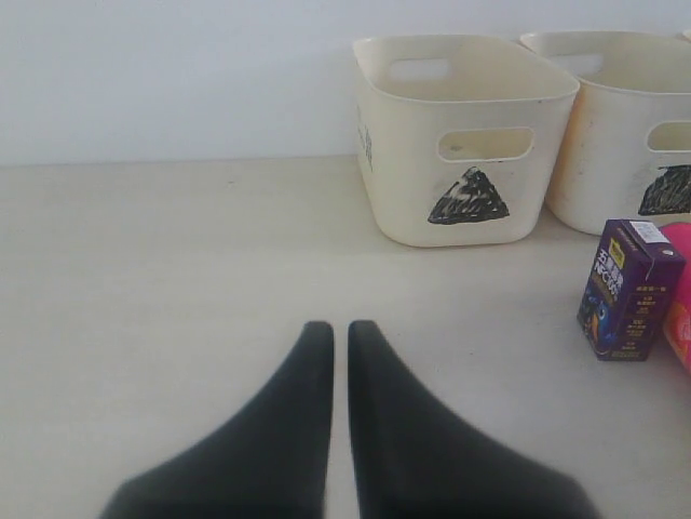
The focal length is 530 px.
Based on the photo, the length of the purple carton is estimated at 9.9cm.
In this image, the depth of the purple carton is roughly 33.6cm.
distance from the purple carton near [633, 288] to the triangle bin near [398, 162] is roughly 20.2cm
